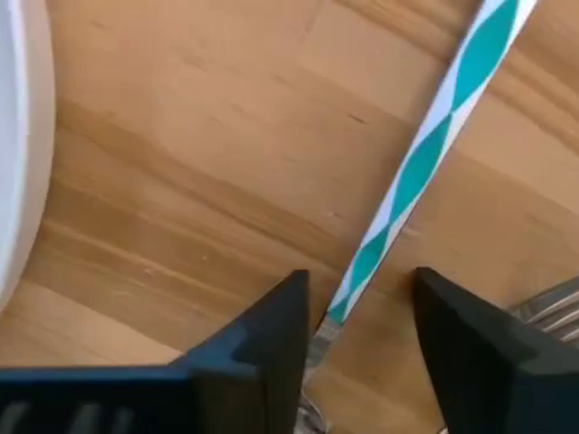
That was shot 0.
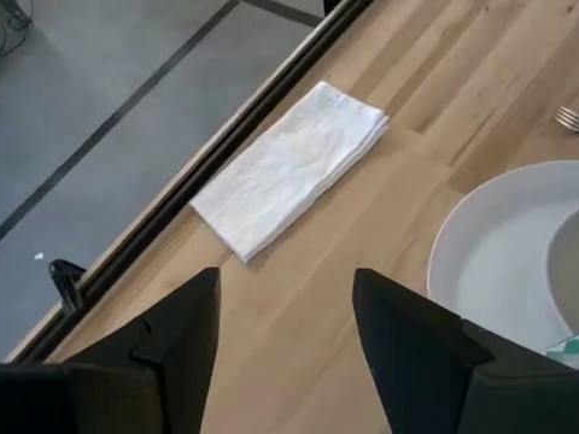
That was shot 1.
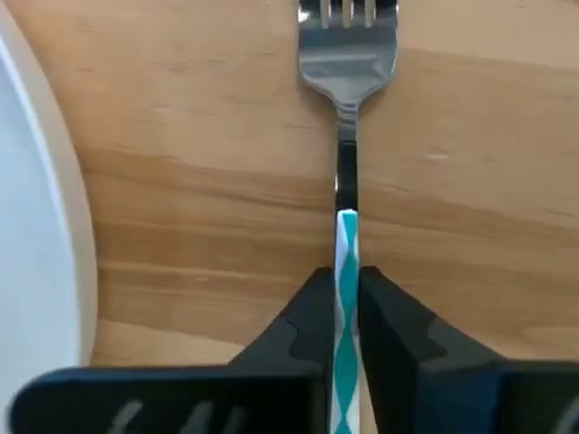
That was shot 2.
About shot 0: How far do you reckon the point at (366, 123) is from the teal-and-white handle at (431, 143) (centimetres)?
about 1.7 cm
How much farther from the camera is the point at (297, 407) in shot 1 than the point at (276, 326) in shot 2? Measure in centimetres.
29.1 cm
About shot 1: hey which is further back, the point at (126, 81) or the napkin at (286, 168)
the point at (126, 81)
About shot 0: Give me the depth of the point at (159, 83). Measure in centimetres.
about 10.2 cm
